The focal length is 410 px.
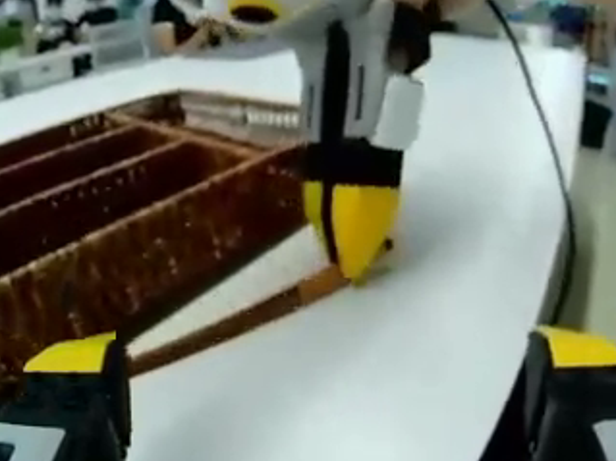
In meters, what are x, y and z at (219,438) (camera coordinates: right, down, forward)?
(-0.032, 0.077, 0.134)

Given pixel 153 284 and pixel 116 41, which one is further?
pixel 116 41

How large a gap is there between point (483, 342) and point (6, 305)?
20.2cm

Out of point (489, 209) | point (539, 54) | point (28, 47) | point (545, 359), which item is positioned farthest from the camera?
point (28, 47)

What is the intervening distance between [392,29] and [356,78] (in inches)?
1.12

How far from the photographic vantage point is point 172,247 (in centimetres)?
19.4

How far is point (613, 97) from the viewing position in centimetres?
200.7

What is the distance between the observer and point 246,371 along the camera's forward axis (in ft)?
0.535

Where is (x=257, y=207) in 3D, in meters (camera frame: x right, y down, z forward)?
(-0.029, -0.013, 0.233)

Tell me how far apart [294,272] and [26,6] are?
171.82 inches

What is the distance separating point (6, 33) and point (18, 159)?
2.710 metres

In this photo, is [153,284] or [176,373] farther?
[153,284]

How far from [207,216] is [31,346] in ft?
0.362

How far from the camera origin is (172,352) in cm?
17.1

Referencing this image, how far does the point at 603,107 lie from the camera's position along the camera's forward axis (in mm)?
2049

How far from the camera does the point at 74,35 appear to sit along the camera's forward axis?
217.1 centimetres

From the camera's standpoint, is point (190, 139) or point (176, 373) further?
point (190, 139)

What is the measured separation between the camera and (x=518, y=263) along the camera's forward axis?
0.213 metres

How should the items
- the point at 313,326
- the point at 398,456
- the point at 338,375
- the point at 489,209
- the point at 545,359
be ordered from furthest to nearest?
the point at 489,209
the point at 313,326
the point at 338,375
the point at 398,456
the point at 545,359

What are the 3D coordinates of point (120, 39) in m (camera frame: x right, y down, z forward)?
(-1.238, -1.201, 2.249)

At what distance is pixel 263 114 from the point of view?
352mm

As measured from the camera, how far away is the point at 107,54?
7.352ft

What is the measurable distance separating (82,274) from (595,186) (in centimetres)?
223.3
